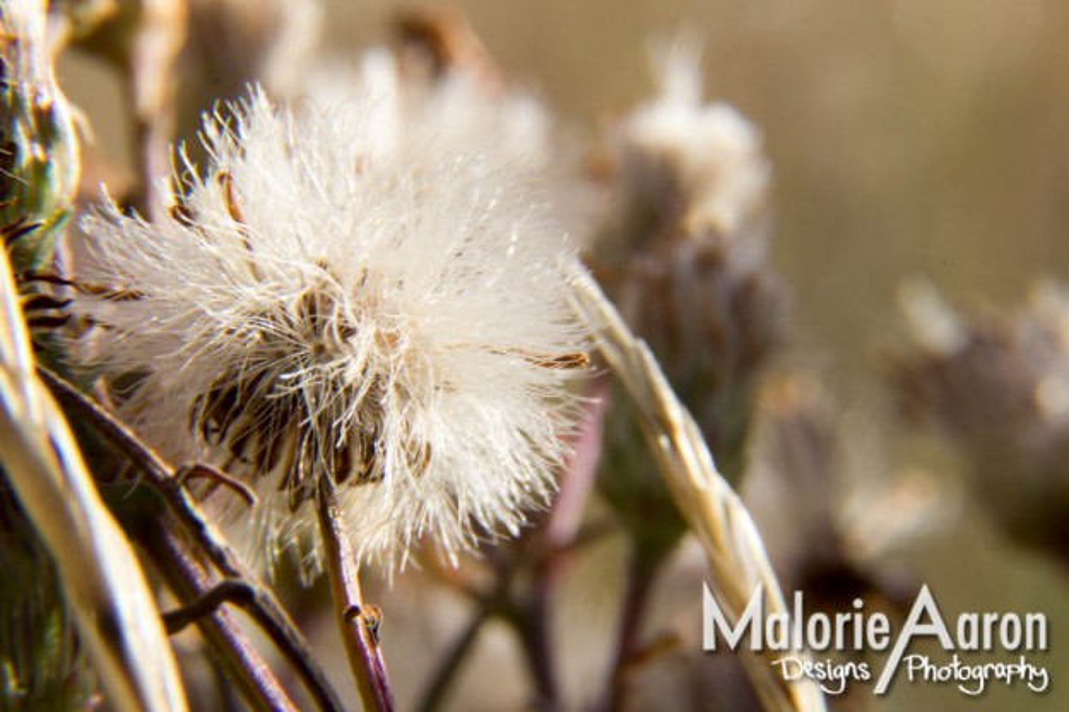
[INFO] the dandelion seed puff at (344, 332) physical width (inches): 0.9
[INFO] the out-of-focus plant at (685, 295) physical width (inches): 0.4
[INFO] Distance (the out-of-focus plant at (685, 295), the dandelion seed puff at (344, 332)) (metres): 0.036
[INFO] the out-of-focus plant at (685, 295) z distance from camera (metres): 0.128
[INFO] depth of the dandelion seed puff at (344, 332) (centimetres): 9.7
